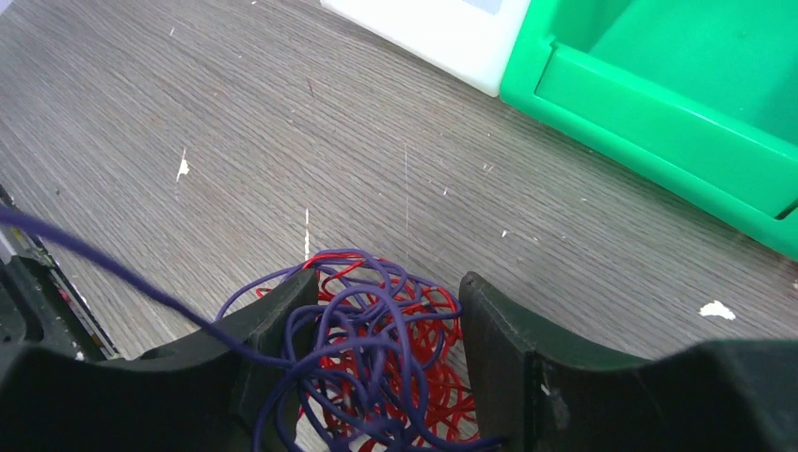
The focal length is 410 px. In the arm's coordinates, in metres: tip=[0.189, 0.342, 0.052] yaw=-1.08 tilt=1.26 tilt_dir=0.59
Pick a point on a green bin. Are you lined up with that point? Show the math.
Green bin: pixel (658, 104)
Where the gripper would land if lowered vertically: (408, 297)
Error right in the picture ~ 0.098 m
Error up in the picture ~ 0.052 m
Picture right, in the arm's axes = (cos(yaw), sin(yaw)) = (cos(-1.08), sin(-1.08)) = (0.471, -0.882)
Picture up, in the arm's axes = (-sin(yaw), cos(yaw)) = (0.882, 0.471)
Move = error right * picture right + error up * picture up = 0.098 * (0.471, -0.882) + 0.052 * (0.882, 0.471) = (0.092, -0.062) m
Target = tip + move = (0.189, 0.342) + (0.092, -0.062) = (0.281, 0.280) m
Length of the move = sqrt(0.092**2 + (-0.062)**2) = 0.111 m
Lined up (within 0.02 m)? 0.111 >= 0.02, so no
